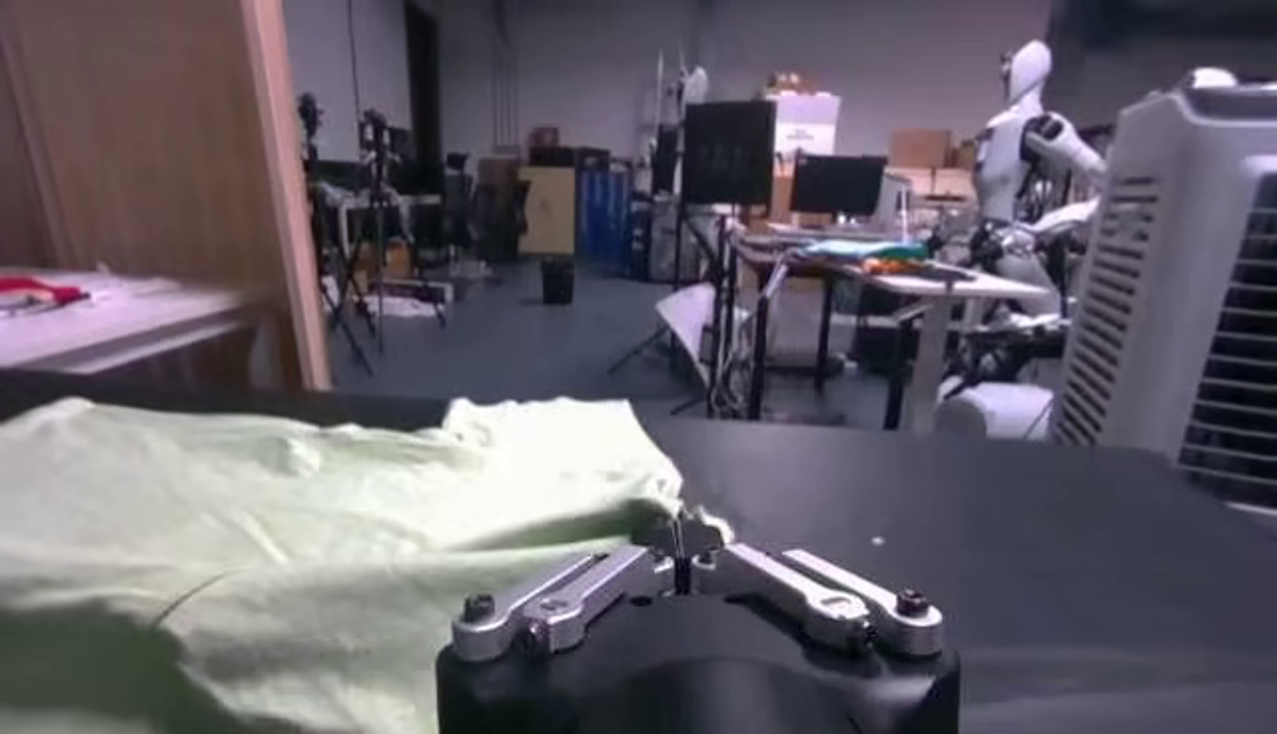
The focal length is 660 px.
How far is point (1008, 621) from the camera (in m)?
0.327
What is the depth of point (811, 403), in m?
3.111
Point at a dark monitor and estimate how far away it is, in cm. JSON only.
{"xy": [835, 182], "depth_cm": 369.4}
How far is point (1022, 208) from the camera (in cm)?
242.0
